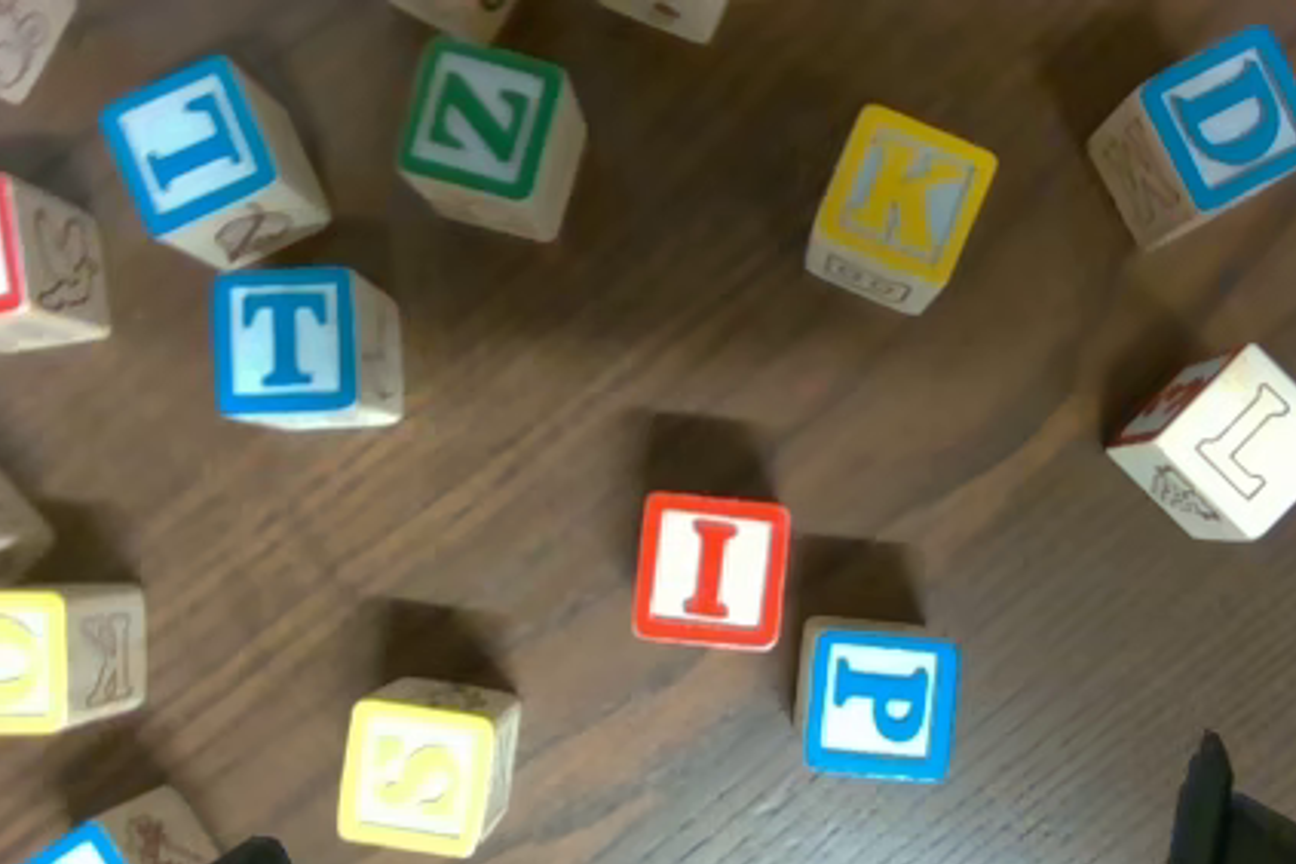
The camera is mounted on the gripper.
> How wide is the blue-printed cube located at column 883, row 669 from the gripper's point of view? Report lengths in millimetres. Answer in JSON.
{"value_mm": 32}
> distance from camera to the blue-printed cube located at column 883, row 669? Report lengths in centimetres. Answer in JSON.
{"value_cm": 20.8}
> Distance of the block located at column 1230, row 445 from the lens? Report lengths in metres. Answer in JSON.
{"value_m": 0.206}
